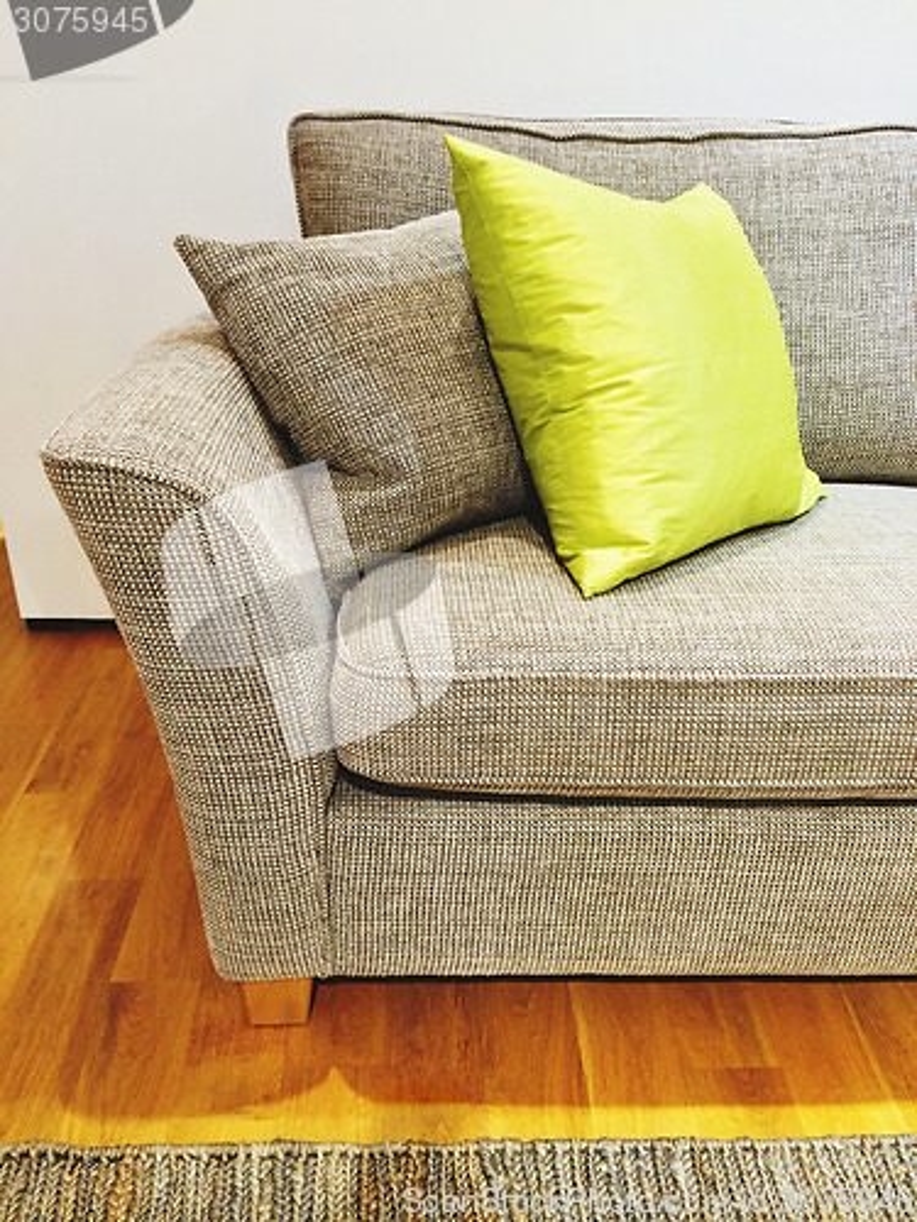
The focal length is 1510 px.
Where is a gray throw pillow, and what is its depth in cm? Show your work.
Position in the image: (375, 372)
Opposite edges: (272, 243), (487, 519)
Size in the image = √((487 - 272)² + (519 - 243)²) = 350 px
Actual size ≈ 36.8 cm
Depth = focal length × actual size / size in the image = 1510 × 36.8 / 350 = 158.8 cm
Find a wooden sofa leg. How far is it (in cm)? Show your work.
Position in the image: (277, 1003)
Opposite edges: (245, 1003), (311, 1000)
Size in the image = √((311 - 245)² + (1003 - 1000)²) = 66 px
Actual size ≈ 7.0 cm
Depth = focal length × actual size / size in the image = 1510 × 7.0 / 66 = 160.2 cm
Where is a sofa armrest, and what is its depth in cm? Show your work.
Position in the image: (189, 697)
Opposite edges: (140, 355), (282, 976)
Size in the image = √((282 - 140)² + (976 - 355)²) = 637 px
Actual size ≈ 60.7 cm
Depth = focal length × actual size / size in the image = 1510 × 60.7 / 637 = 143.9 cm
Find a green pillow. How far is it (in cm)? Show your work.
Position in the image: (634, 362)
Opposite edges: (468, 142), (717, 538)
Size in the image = √((717 - 468)² + (538 - 142)²) = 468 px
Actual size ≈ 48.9 cm
Depth = focal length × actual size / size in the image = 1510 × 48.9 / 468 = 157.8 cm
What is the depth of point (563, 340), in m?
1.567
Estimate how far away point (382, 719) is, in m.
1.442
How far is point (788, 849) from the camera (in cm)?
153.4
